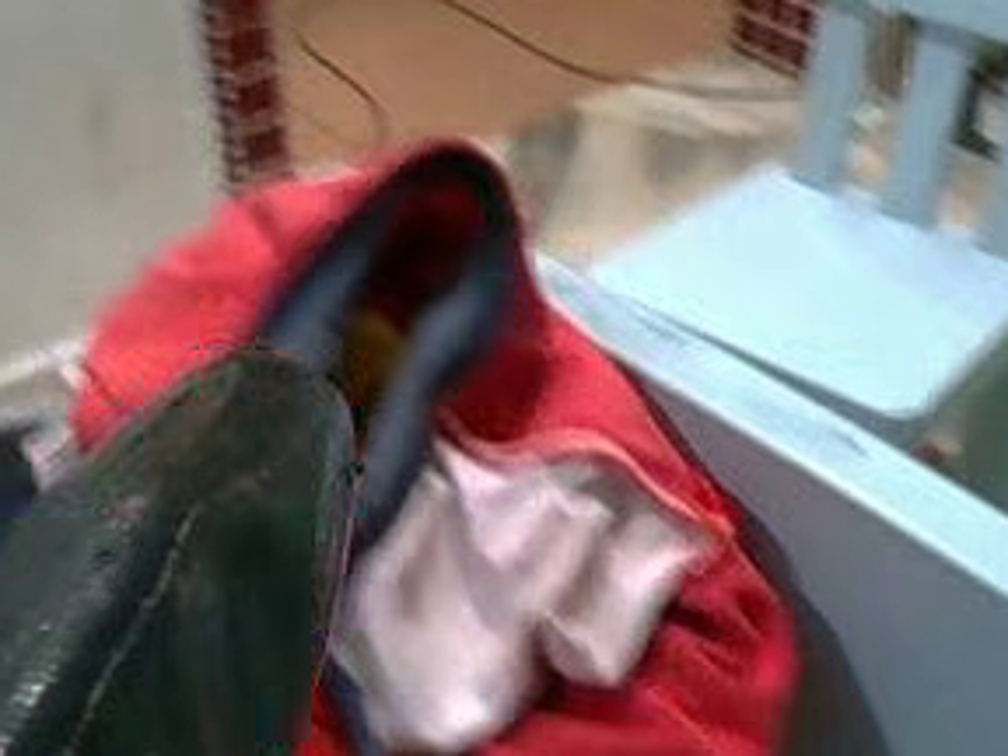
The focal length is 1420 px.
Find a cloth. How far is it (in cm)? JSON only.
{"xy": [519, 568], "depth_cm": 36.0}
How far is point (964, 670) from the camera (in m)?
0.38
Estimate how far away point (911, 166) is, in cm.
115.7
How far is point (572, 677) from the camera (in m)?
0.35
